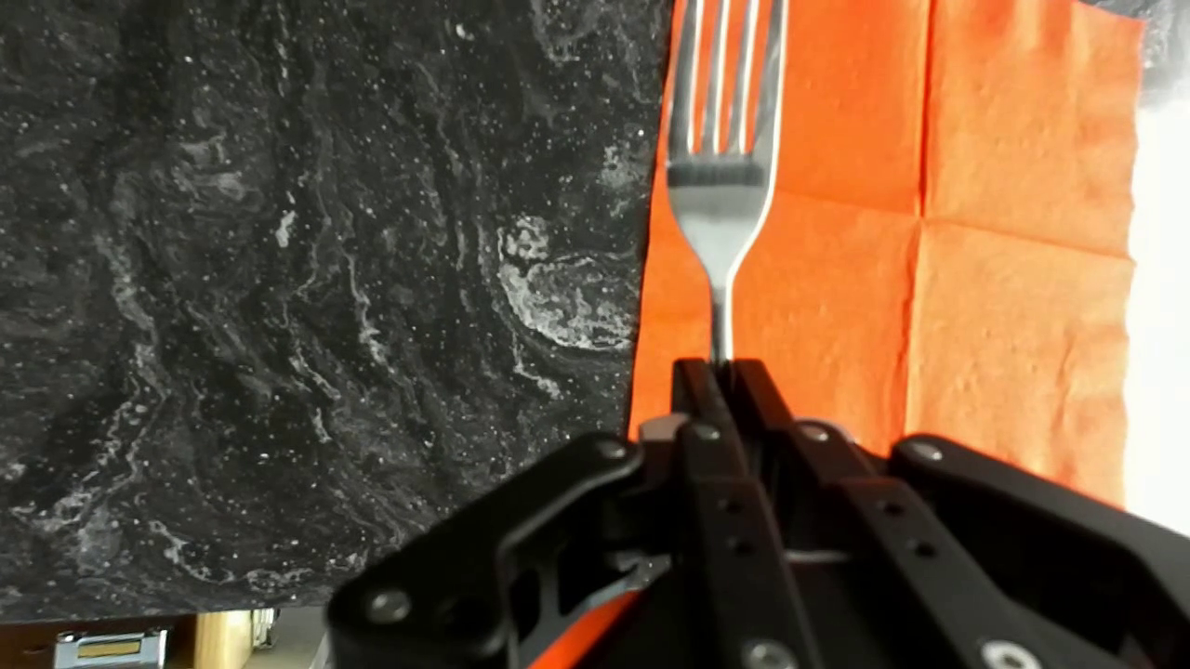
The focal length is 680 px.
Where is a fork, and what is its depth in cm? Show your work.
Location: (720, 182)
Edge pixels: (666, 175), (773, 183)
Size in the image = sqrt((773 - 666)^2 + (183 - 175)^2) = 107 px
Physical size ≈ 2.7 cm
Distance = focal length * physical size / size in the image = 680 * 2.7 / 107 = 17.2 cm
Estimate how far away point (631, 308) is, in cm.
26.7
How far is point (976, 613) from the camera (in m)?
0.075
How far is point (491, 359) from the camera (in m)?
0.252
